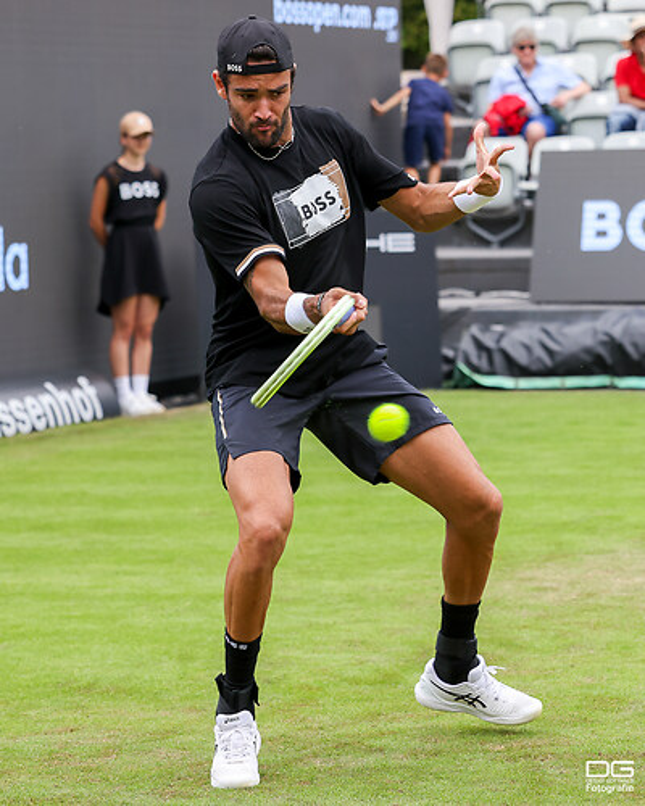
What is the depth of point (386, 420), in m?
4.723
